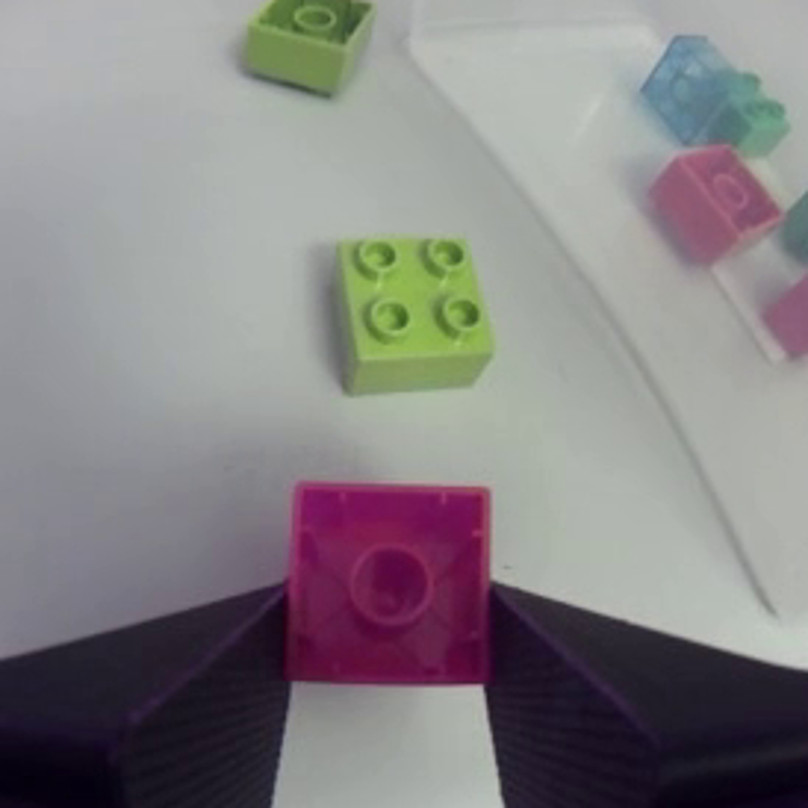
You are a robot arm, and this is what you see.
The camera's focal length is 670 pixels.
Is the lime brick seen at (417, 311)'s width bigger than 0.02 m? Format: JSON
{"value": true}
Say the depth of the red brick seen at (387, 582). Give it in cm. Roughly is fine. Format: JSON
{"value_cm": 10}
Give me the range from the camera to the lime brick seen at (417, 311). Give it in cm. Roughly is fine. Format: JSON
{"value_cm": 15}
